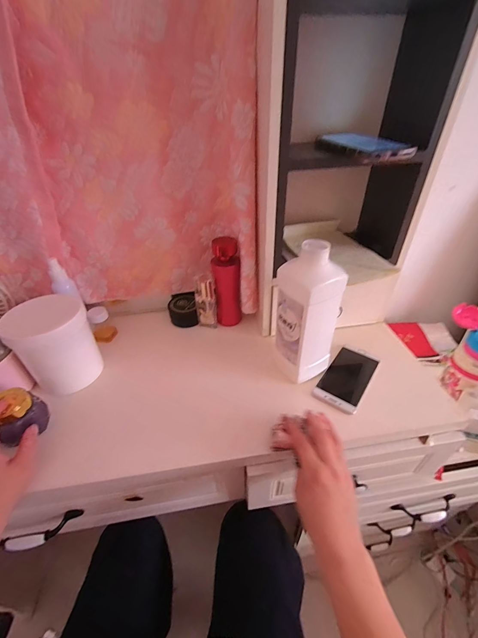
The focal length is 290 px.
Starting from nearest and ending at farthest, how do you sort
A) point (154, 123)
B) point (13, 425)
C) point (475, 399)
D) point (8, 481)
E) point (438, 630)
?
1. point (8, 481)
2. point (13, 425)
3. point (154, 123)
4. point (475, 399)
5. point (438, 630)

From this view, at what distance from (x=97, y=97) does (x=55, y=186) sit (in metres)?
0.152

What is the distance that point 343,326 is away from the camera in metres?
0.615

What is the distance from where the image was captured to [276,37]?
32.4cm

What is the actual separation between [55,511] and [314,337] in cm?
46.0

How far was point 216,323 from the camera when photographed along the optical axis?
62.2cm

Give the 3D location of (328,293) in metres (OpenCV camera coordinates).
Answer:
(0.125, -0.035, 0.396)

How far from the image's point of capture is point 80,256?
55.2cm

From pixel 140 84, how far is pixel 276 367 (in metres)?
0.493

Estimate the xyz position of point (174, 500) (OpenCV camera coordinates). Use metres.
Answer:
(-0.105, 0.298, 0.468)

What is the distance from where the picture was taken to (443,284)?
81.6 centimetres

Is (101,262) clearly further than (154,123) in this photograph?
Yes

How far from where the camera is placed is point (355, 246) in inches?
21.43

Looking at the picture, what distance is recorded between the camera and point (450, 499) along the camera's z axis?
1.914 feet

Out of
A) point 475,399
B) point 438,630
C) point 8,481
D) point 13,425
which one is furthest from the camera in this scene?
point 438,630

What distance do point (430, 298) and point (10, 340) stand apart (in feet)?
3.276

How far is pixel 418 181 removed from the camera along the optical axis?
44.7 cm

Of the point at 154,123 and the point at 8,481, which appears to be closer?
the point at 8,481

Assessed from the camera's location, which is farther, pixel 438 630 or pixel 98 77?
pixel 438 630

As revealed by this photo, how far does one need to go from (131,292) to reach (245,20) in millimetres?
480

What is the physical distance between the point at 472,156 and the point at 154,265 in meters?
0.714

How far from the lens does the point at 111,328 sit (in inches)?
23.52

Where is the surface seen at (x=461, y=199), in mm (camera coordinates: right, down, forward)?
(523, -281, 671)
